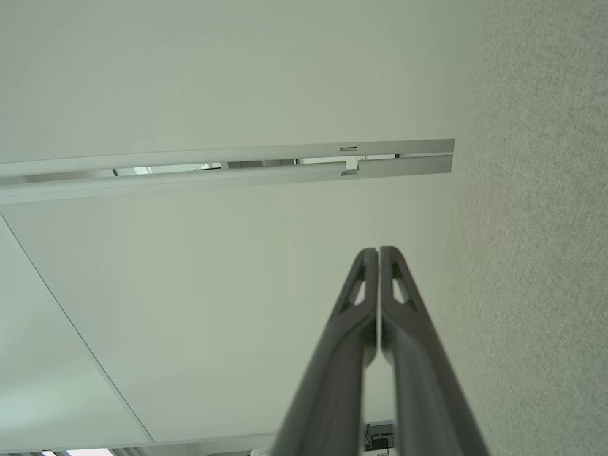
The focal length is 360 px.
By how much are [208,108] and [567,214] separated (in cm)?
68.1

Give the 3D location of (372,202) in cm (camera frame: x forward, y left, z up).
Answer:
(80.6, -15.6, 5.8)

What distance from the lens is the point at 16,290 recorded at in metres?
1.032

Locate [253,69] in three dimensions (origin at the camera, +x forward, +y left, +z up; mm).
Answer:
(684, 90, 292)

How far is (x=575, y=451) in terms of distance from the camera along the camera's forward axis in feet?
0.595

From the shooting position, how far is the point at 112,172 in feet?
2.729

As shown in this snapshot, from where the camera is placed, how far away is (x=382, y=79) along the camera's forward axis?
66.4cm

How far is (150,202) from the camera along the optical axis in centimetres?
85.9

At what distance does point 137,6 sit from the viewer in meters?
0.651

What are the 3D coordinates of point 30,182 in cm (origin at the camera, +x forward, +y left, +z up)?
(86.1, 58.4, 9.9)

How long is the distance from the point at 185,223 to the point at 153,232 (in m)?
0.083

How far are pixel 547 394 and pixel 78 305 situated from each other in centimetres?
113.2

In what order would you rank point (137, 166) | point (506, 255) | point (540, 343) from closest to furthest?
point (540, 343) < point (506, 255) < point (137, 166)

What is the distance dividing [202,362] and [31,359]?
19.96 inches

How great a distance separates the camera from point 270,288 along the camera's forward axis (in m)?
0.969

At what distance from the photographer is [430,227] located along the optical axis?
2.718ft

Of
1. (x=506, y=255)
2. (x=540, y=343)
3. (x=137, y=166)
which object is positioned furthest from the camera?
(x=137, y=166)

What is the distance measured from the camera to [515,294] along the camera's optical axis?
24.1cm

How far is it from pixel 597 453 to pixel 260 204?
738mm

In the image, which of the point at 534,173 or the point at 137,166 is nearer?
the point at 534,173

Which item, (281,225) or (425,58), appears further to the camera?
(281,225)

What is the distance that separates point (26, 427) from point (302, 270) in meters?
1.249

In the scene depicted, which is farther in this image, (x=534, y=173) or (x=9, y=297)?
(x=9, y=297)
